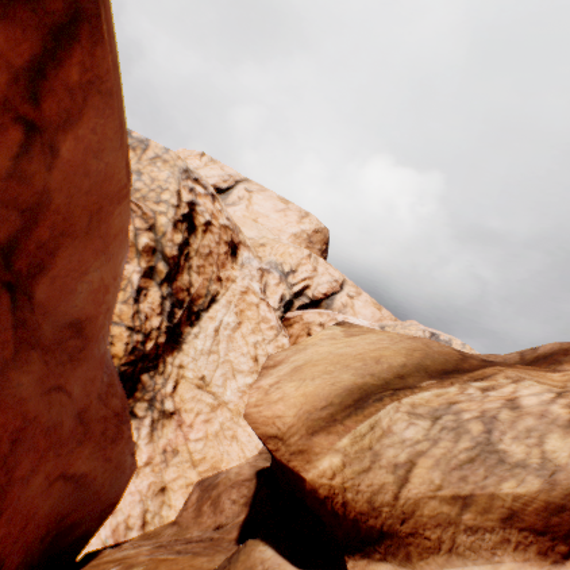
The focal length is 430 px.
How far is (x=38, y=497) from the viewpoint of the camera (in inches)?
212

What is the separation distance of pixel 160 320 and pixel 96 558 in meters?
21.2

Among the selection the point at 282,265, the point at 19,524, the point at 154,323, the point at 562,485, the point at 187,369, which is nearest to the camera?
the point at 562,485

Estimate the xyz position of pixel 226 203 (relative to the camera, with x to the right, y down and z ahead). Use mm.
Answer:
(-8986, -12494, 73437)

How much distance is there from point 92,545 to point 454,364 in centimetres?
2044

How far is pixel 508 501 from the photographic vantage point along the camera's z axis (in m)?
3.16

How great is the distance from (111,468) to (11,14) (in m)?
6.56

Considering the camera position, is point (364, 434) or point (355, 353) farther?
point (355, 353)

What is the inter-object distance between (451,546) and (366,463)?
1007 millimetres

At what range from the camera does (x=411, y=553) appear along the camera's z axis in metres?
3.45

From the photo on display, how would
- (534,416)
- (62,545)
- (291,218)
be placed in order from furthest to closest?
(291,218) > (62,545) > (534,416)

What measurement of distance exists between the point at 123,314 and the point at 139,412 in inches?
230

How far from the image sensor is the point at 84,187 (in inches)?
203

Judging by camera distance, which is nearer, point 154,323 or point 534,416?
point 534,416

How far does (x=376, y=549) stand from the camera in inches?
143

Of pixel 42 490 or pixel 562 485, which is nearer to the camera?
pixel 562 485

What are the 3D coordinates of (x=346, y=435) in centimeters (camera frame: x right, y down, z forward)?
(57, 138, 375)

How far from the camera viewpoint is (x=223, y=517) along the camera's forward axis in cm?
677

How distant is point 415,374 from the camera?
474cm

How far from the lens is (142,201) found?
27.3 m

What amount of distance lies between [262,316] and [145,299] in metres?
9.97

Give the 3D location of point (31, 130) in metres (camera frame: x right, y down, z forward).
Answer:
(-2.17, -1.29, 4.24)

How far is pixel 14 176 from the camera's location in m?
4.22
